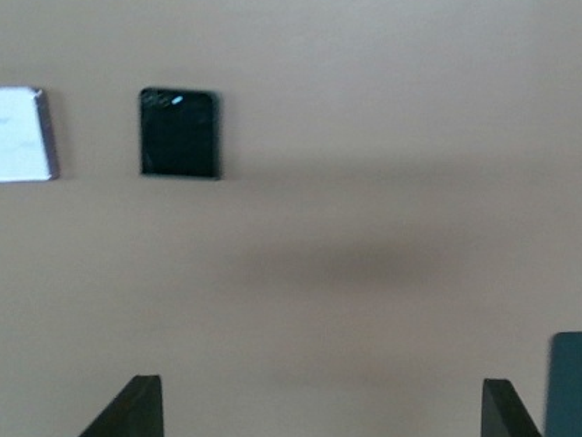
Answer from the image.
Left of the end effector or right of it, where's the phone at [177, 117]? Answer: left
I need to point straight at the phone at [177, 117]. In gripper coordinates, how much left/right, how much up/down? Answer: left by 15.5 cm; up by 9.5 cm
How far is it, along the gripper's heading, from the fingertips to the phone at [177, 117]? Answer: around 34.1 cm
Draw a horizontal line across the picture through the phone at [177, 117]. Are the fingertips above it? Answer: no
